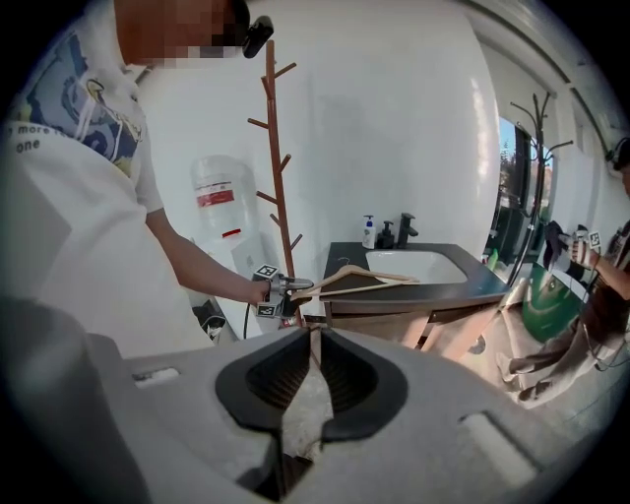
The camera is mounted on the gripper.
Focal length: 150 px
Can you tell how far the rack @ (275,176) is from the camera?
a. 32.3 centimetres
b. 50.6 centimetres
b. 50.6 centimetres
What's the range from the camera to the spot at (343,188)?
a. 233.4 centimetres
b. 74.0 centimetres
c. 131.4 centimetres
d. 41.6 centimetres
b. 74.0 centimetres
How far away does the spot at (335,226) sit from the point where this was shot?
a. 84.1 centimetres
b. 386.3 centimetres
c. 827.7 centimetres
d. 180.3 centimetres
a. 84.1 centimetres
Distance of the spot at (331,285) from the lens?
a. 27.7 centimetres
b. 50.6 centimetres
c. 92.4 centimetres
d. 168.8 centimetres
b. 50.6 centimetres
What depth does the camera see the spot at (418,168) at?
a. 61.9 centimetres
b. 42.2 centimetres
a. 61.9 centimetres
